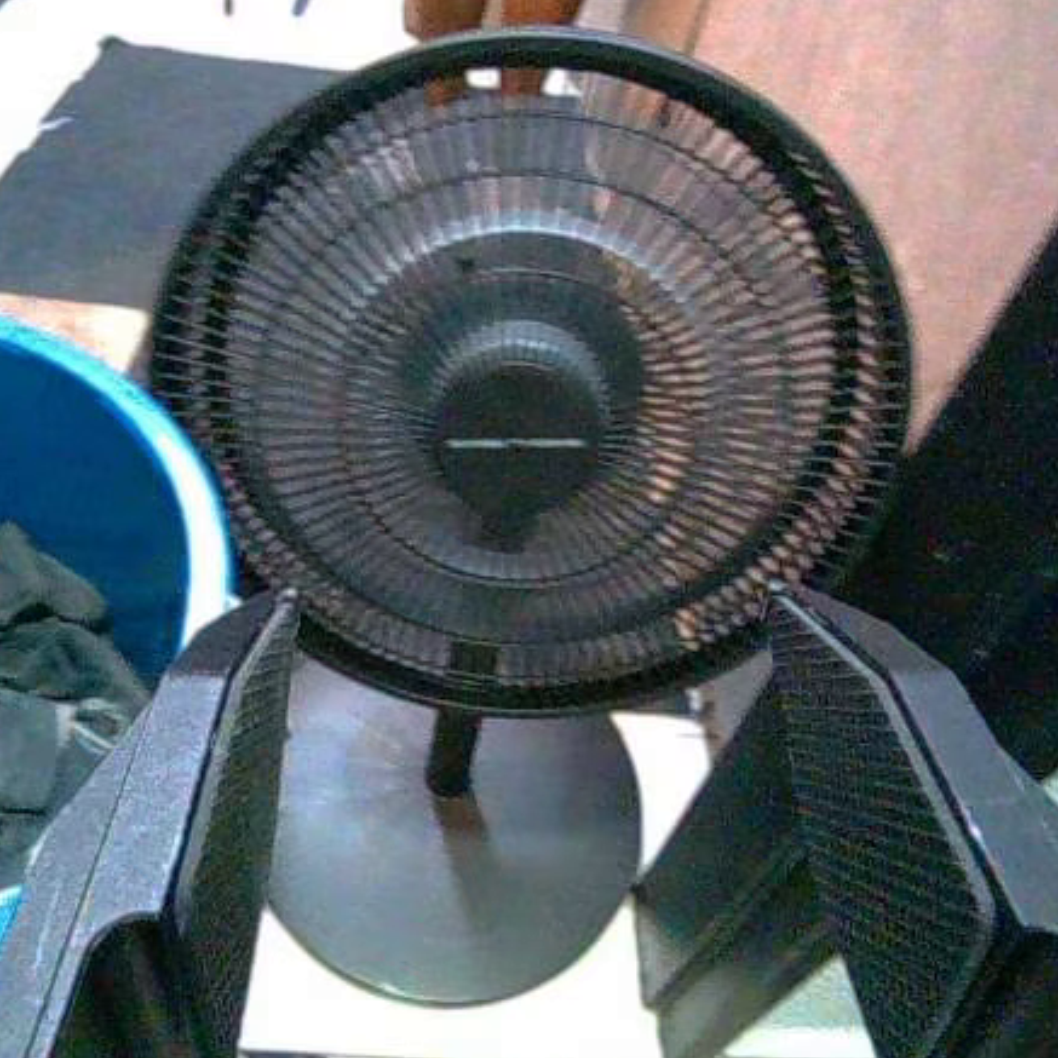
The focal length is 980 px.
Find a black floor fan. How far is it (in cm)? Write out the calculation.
Position in the image: (533, 374)
Opposite edges: (169, 283), (738, 660)
Size in the image = √((738 − 169)² + (660 − 283)²) = 683 px
Real size ≈ 33.1 cm
Depth = focal length × real size / size in the image = 980 × 33.1 / 683 = 47.5 cm
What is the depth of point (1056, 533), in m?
0.348
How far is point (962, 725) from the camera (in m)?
0.081
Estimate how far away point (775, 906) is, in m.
0.567
